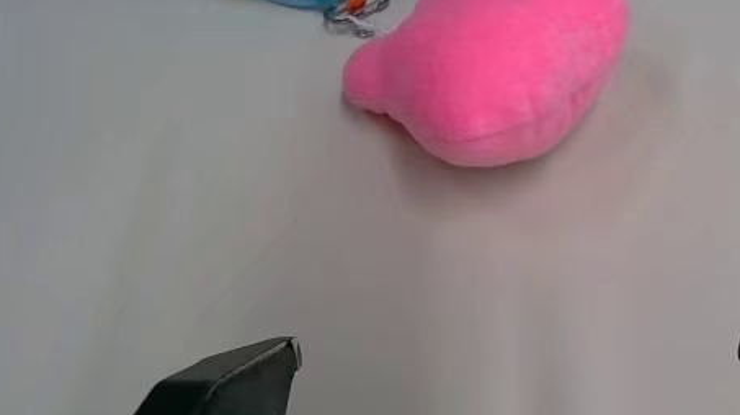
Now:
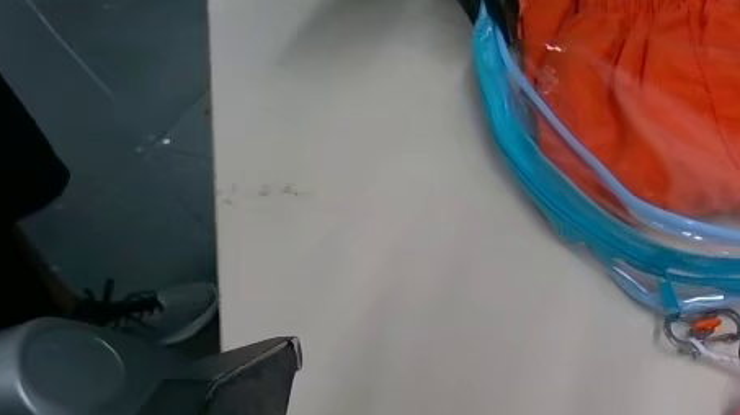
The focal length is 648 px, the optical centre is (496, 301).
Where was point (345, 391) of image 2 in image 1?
out of view
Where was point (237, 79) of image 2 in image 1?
out of view
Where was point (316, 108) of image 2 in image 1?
out of view
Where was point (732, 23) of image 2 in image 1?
out of view
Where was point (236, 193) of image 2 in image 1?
out of view
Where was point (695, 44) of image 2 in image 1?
out of view
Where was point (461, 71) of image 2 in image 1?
out of view
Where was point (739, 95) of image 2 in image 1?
out of view
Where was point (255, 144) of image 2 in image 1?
out of view
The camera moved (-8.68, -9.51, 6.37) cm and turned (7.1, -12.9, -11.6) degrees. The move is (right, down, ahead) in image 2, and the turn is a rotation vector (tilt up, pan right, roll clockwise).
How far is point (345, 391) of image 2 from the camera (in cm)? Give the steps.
Same point in image 1: out of view, so can't triangulate
Depth by eye ≈ 22.2 cm
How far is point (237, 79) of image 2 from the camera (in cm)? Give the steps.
Same point in image 1: out of view, so can't triangulate
Depth by eye ≈ 32.1 cm
